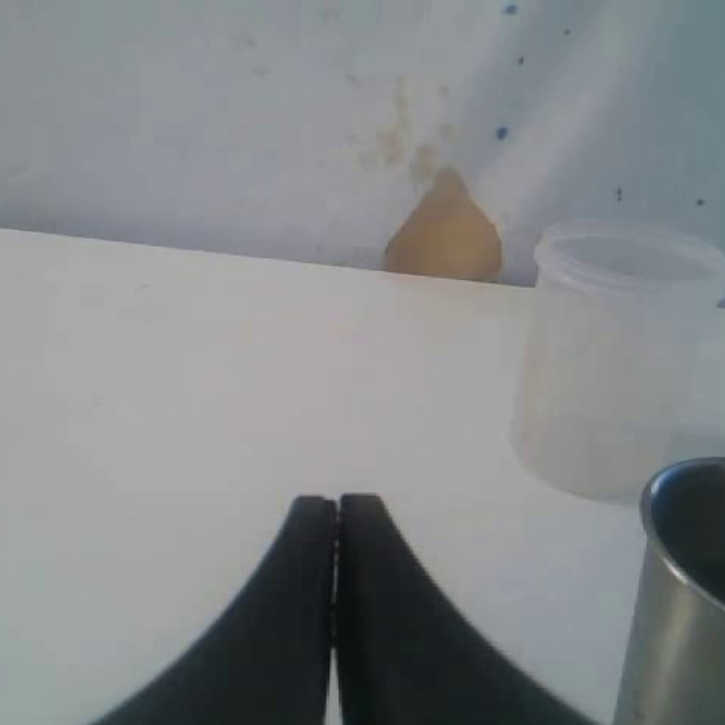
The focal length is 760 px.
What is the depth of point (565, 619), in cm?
36.1
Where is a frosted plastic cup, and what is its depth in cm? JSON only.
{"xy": [628, 293], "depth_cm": 38.4}
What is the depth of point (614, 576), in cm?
38.8
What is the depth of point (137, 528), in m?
0.399
